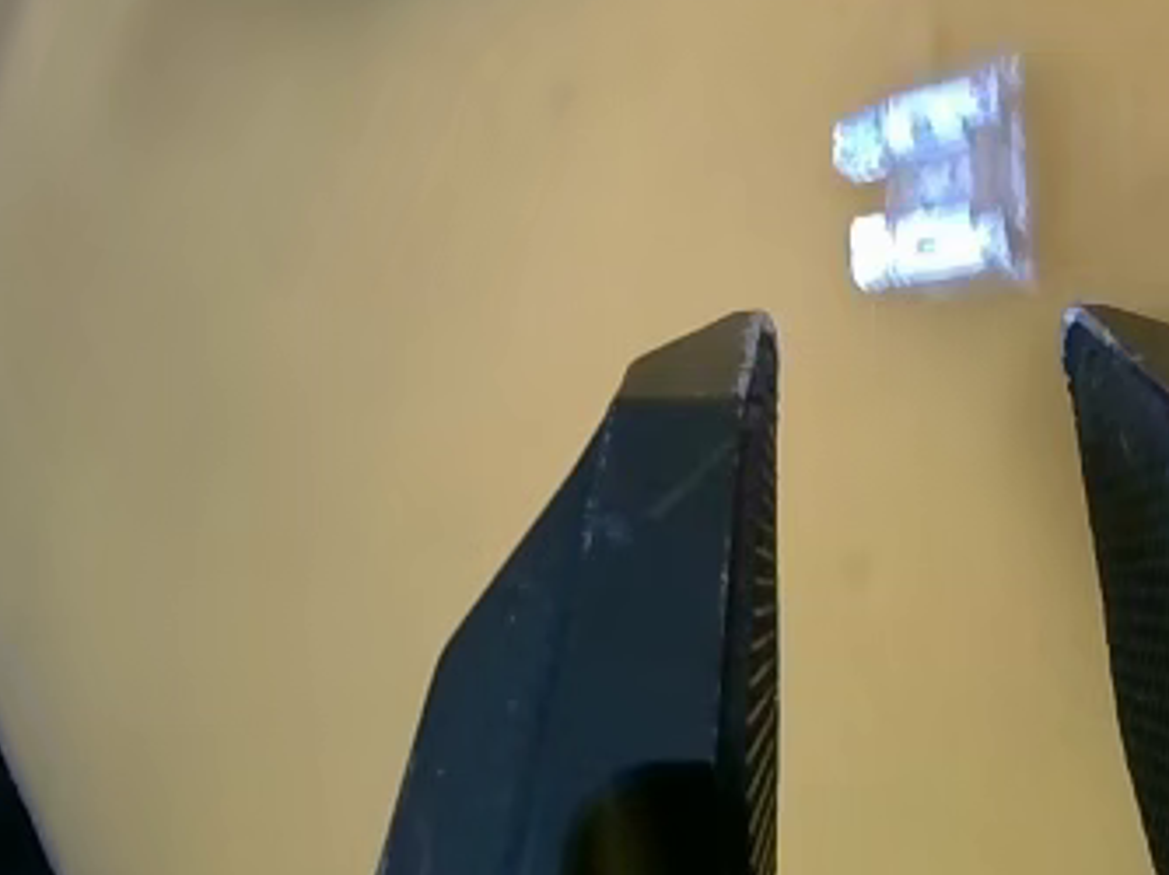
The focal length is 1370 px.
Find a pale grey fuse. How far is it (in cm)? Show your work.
Pixel: (939, 183)
Opposite edges: (926, 84), (940, 286)
Apparent size = sqrt((940 - 926)**2 + (286 - 84)**2) = 202 px
Actual size ~ 1.8 cm
Depth = focal length * actual size / apparent size = 1370 * 1.8 / 202 = 12.2 cm
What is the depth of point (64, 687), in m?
0.220
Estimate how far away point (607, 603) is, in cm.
6.5
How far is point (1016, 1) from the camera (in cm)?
11.4
